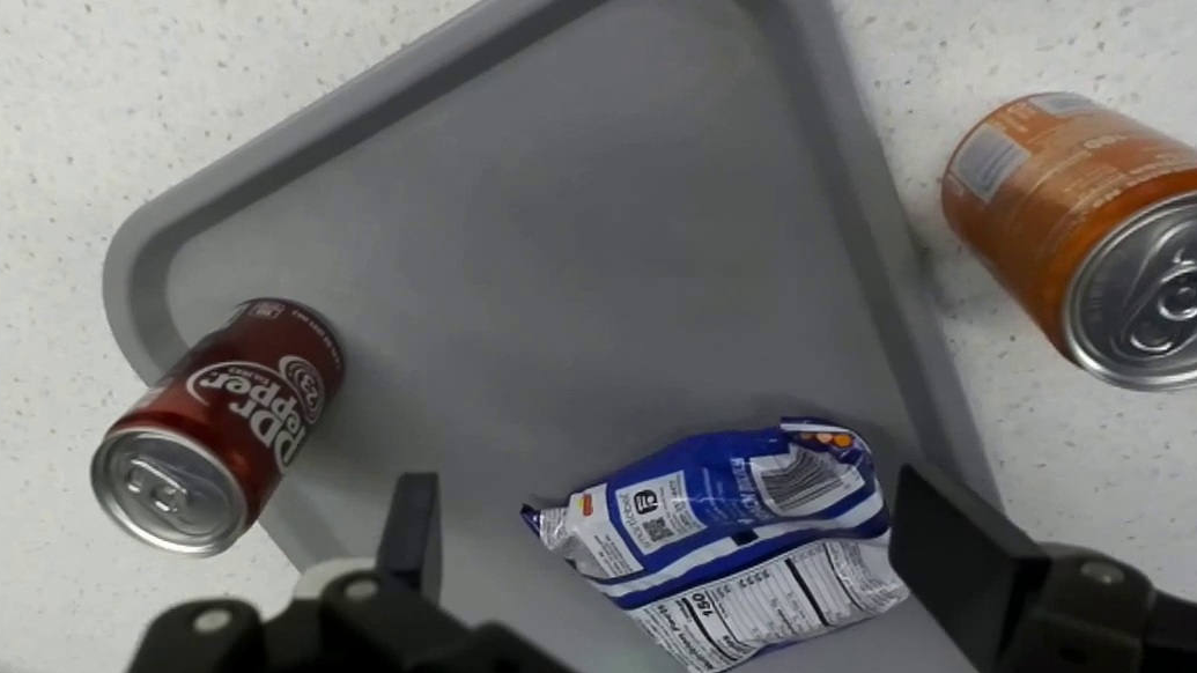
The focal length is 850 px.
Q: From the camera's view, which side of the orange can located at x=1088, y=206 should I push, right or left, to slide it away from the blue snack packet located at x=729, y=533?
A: Left.
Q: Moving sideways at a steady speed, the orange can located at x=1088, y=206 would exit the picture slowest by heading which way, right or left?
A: Left.
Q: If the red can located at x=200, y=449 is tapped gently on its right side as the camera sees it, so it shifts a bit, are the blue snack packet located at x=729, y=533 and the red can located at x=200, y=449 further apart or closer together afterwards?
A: Further apart.
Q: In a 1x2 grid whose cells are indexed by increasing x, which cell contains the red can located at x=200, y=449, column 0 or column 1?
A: Column 0.
